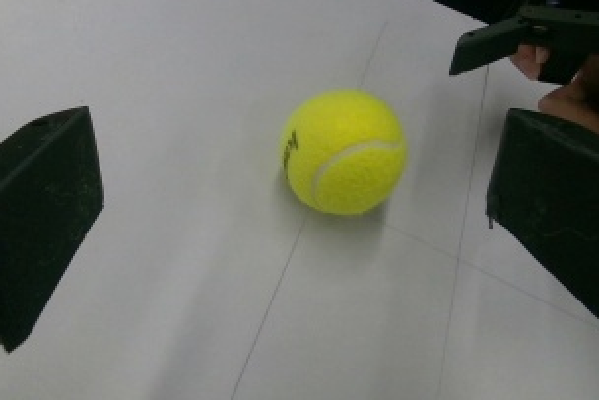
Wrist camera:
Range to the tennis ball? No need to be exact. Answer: 20 cm
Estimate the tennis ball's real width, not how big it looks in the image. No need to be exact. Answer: 6 cm
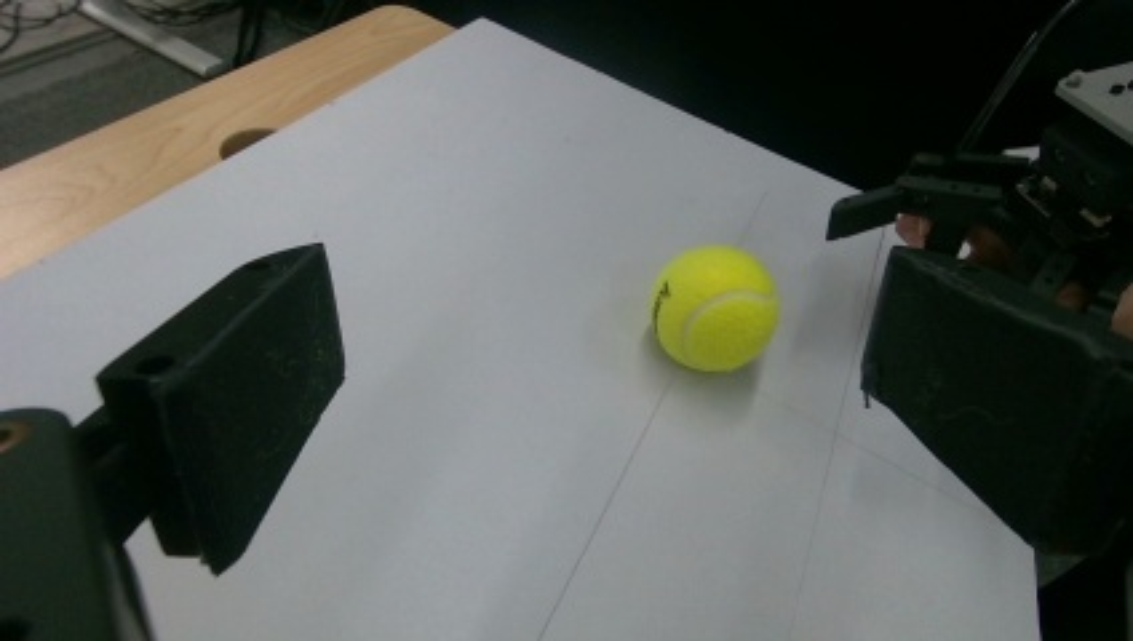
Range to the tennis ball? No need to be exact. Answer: 28 cm
